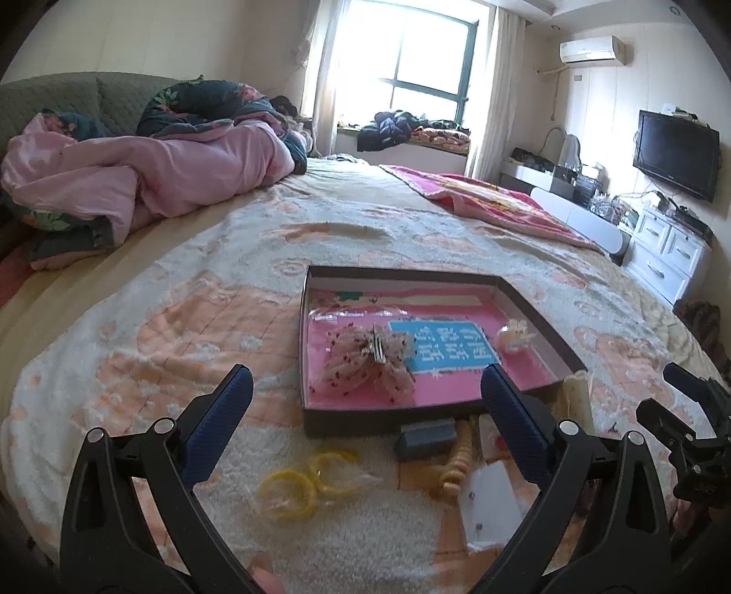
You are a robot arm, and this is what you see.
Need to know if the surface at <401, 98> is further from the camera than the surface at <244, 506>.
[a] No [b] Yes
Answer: [b]
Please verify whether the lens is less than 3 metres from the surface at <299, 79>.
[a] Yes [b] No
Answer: [a]
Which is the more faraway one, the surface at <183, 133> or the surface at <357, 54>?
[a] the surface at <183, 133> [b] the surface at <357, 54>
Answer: [b]
